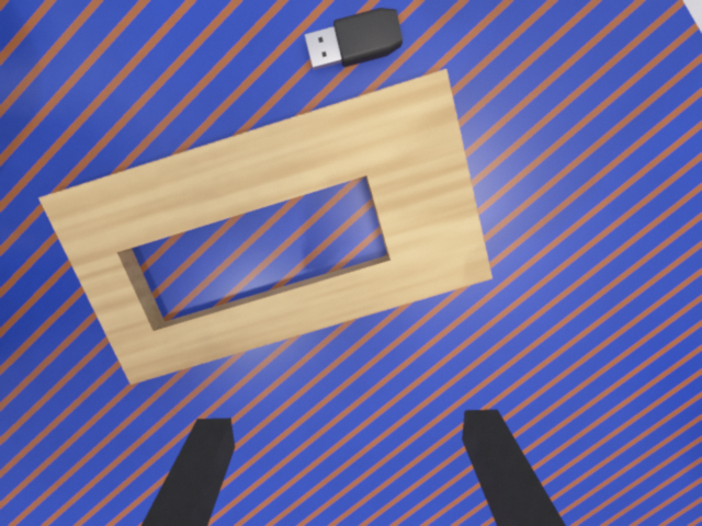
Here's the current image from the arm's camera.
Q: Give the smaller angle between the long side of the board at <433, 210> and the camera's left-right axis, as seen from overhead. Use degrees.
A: Around 17°
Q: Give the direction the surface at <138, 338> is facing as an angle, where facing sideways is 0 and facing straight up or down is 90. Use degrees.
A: Around 90°
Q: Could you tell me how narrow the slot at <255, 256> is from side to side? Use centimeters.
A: Around 3.8 cm
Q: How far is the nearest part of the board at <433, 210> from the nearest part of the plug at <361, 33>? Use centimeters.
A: Around 1.3 cm
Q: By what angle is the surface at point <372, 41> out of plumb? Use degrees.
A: Around 90°
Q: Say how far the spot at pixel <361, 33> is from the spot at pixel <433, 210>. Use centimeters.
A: Around 7.4 cm
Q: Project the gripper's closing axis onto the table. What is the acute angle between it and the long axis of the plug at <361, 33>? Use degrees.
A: Around 13°
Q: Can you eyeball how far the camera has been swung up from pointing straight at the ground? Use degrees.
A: Around 13°
